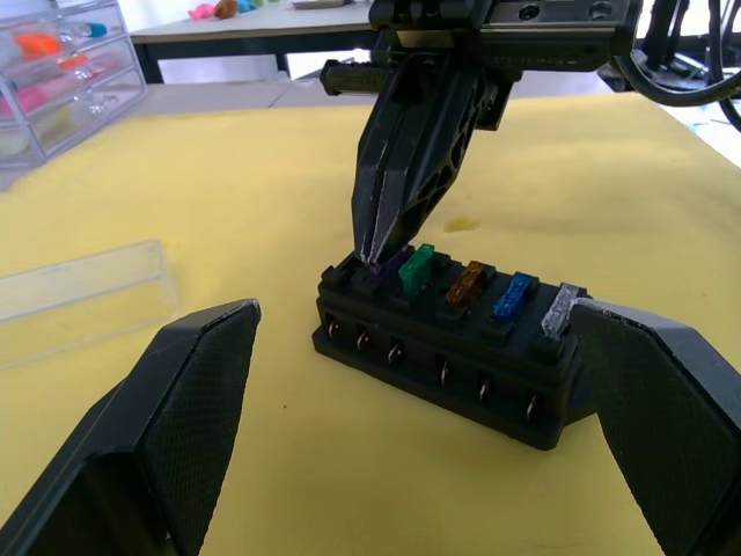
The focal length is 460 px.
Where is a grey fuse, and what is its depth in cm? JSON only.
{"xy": [558, 308], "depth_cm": 14.2}
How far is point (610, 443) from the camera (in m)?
0.085
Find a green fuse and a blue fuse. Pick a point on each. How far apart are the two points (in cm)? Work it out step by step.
Green fuse: pixel (417, 264), depth ≈ 16.3 cm
Blue fuse: pixel (515, 297), depth ≈ 14.9 cm
Gap in the image plane ≈ 3.3 cm
Depth gap = 16.3 - 14.9 = 1.4 cm
Total distance = √(gap in the image plane² + depth gap²) = √(3.3² + 1.4²) = 3.6 cm
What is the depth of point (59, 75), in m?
0.470
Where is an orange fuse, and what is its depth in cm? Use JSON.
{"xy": [466, 284], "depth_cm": 15.6}
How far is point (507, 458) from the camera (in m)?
0.140
